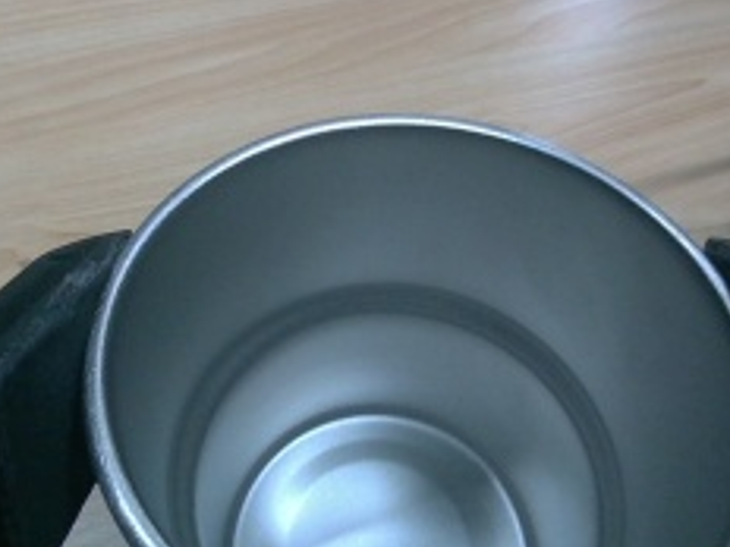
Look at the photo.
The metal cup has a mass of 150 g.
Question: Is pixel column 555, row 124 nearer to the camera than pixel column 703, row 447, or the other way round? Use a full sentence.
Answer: Pixel column 703, row 447 and pixel column 555, row 124 differ in depth, and the closer of them is pixel column 703, row 447.

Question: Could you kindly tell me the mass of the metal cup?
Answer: The metal cup has a mass of 150 g.

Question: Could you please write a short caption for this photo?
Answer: A view down into an empty metal cup between two dark gripper fingers, above a wood-grain surface.

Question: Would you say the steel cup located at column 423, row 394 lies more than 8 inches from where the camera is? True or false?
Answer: False

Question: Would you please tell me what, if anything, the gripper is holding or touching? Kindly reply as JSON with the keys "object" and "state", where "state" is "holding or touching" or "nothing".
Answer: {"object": "metal cup", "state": "holding or touching"}

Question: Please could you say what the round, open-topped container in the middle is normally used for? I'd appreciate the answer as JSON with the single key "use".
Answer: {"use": "holding drinks or other liquids"}

